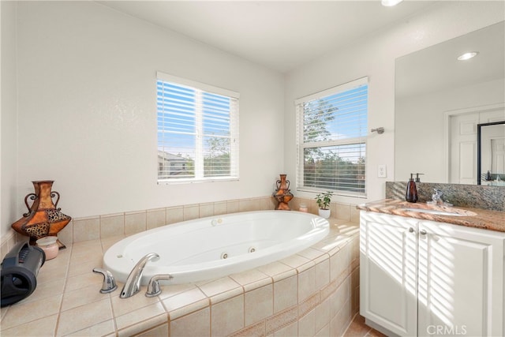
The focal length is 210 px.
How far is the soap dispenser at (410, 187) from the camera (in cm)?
181.2
